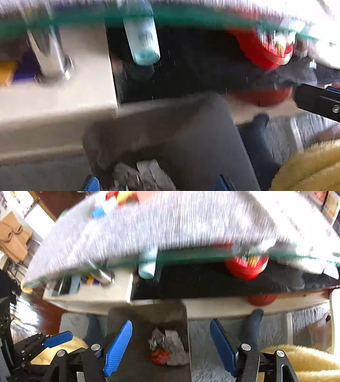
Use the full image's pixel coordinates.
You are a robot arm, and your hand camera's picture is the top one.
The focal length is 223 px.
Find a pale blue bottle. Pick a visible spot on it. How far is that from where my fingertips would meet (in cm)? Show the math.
Where the fingertips would meet: pixel (158, 180), depth ≈ 13.1 cm
Pale blue bottle: pixel (142, 42), depth ≈ 27.7 cm
Forward = object depth − fingertip depth = 27.7 − 13.1 = 14.6 cm
Right of the fingertips ≈ -2.1 cm
Down from the fingertips ≈ -14.0 cm
Distance = √(forward² + right² + down²) = √(14.6² + (-2.1)² + (-14.0)²) = 20.3 cm
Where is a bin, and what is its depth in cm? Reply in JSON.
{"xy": [230, 150], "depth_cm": 29.4}
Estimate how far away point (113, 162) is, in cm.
43.6
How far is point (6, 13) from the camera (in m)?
0.096
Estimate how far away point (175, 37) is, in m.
0.341
